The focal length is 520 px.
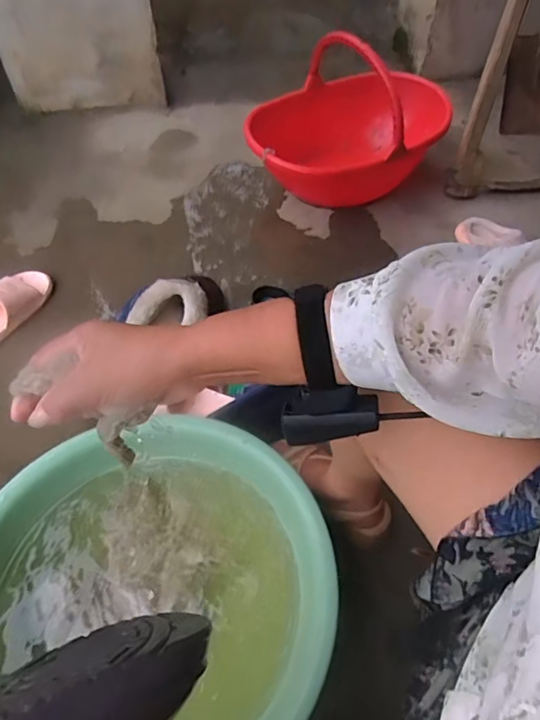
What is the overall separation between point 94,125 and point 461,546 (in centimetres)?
141.9

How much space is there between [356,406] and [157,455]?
509 millimetres

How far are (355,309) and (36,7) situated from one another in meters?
1.313

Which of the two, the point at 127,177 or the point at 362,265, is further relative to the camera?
the point at 127,177

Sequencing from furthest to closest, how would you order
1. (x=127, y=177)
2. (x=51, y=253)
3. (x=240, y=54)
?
(x=240, y=54) → (x=127, y=177) → (x=51, y=253)

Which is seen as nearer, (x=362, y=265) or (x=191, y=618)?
(x=191, y=618)

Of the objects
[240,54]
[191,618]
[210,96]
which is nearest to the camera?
[191,618]

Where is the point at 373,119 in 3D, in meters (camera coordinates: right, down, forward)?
(0.273, -0.625, 1.296)

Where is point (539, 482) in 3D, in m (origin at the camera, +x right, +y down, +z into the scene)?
(0.212, 0.094, 0.398)

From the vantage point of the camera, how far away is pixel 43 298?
43.35 inches

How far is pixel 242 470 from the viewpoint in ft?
2.531

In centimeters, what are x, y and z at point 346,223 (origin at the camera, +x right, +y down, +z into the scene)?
(19.4, -33.8, 125.1)

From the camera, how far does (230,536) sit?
748 millimetres

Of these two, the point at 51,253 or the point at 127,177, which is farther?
the point at 127,177

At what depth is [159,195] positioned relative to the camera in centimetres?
131.6

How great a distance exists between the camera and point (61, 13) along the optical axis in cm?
123.1

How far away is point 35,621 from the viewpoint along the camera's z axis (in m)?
0.703

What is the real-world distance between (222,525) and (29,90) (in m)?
1.275

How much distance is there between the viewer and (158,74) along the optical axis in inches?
55.70

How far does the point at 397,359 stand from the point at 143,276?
0.984 meters

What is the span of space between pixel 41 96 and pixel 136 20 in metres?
0.342

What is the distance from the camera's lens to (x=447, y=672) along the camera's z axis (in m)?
0.383

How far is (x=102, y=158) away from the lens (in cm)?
134.9
